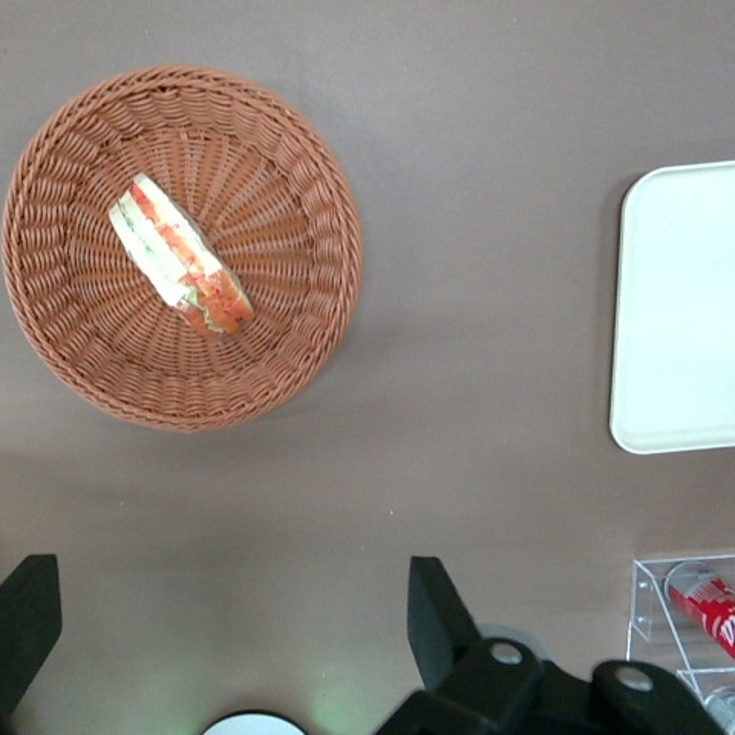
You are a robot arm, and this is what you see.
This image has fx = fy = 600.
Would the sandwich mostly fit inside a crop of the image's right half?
no
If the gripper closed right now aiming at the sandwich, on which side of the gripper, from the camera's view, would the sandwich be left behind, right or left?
left
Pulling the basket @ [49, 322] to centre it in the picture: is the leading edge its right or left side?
right
